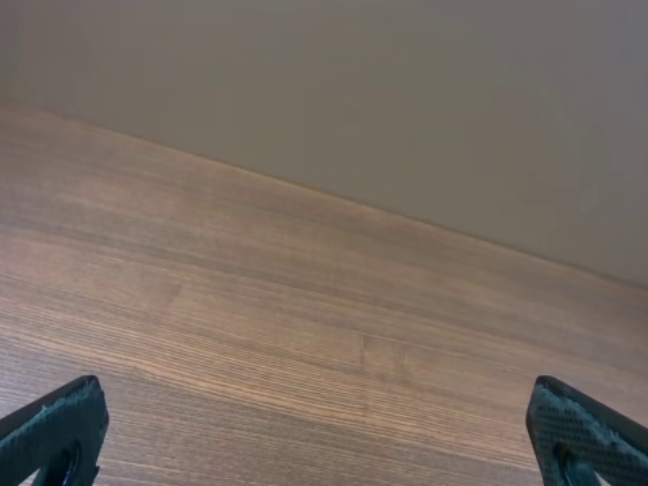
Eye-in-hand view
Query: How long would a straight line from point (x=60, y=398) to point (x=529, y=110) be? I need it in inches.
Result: Around 23.4 in.
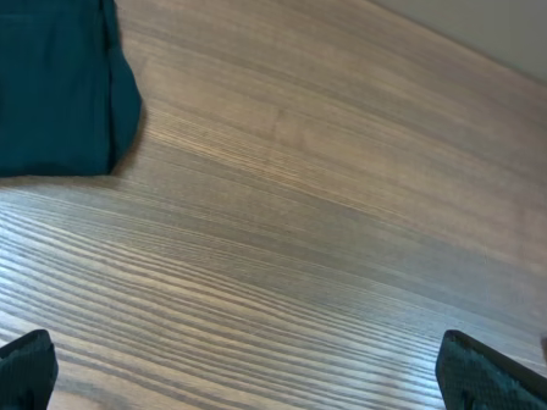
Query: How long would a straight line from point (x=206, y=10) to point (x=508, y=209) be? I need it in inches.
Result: Around 19.2 in.
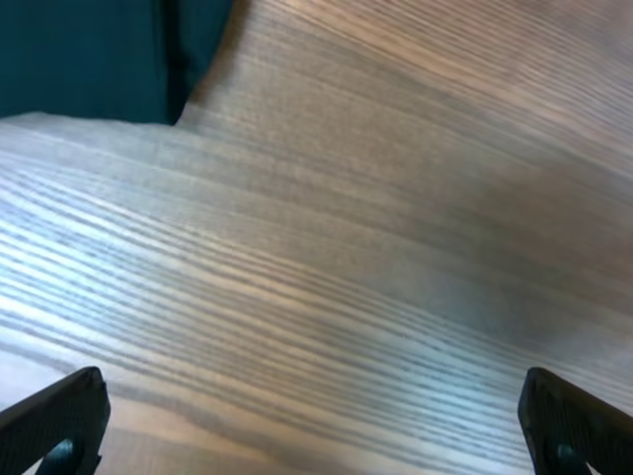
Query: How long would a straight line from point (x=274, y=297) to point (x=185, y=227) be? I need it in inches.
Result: Around 2.6 in.
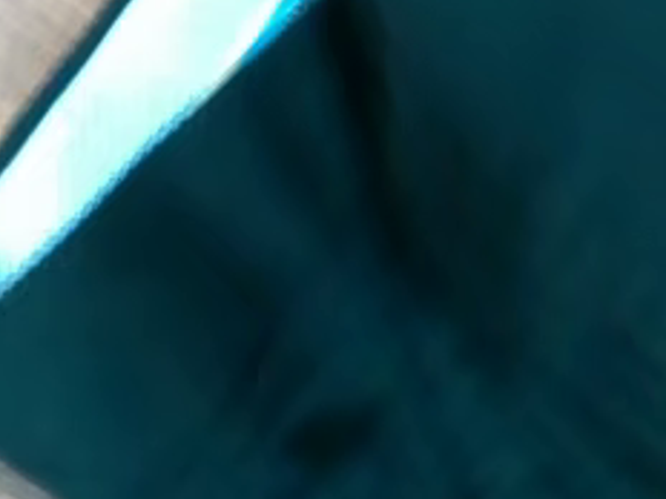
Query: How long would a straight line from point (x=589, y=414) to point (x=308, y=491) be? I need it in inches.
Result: Around 2.4 in.
